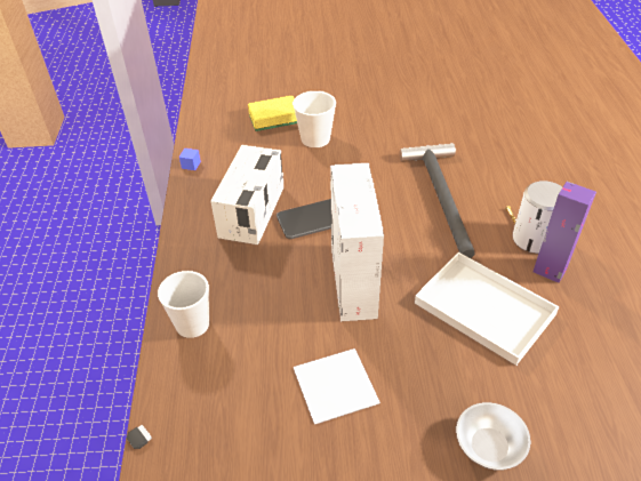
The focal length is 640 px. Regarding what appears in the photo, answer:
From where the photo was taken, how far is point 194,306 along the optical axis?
0.951 meters

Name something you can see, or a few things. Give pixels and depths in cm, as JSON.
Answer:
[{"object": "box", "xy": [248, 194], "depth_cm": 111.6}, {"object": "sponge", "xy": [272, 113], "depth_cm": 139.6}, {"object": "phone", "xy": [305, 219], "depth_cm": 118.9}]

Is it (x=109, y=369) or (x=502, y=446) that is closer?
(x=502, y=446)

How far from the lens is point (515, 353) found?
3.209 feet

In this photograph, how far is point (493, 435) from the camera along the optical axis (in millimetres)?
882

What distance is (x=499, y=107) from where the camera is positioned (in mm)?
1447

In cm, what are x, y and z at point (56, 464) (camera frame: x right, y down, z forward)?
(-76.4, 64.8, 183.1)

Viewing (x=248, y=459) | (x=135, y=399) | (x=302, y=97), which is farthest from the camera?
(x=302, y=97)

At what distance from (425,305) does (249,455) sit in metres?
0.368

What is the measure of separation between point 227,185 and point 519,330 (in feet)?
1.803

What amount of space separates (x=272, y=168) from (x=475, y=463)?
613 millimetres

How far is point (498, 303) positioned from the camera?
1.048 m

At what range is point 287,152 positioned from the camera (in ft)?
4.423

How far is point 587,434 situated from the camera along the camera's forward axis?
2.905ft

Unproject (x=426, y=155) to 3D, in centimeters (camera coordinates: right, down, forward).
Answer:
(21.4, -17.1, 129.3)

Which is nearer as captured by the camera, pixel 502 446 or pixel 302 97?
pixel 502 446

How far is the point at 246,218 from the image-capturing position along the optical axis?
111.6cm

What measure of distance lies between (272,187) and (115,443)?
3.626 ft
